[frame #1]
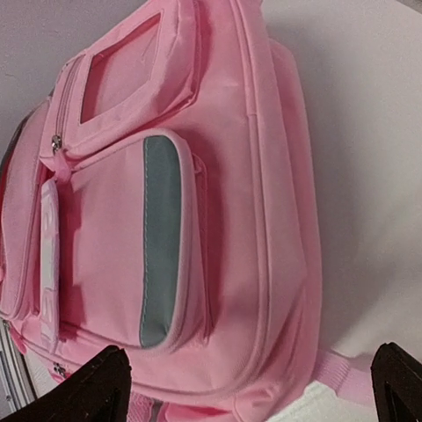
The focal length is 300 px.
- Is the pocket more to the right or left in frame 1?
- left
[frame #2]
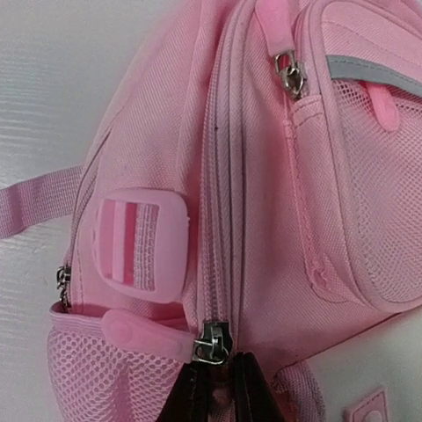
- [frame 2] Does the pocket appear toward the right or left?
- left
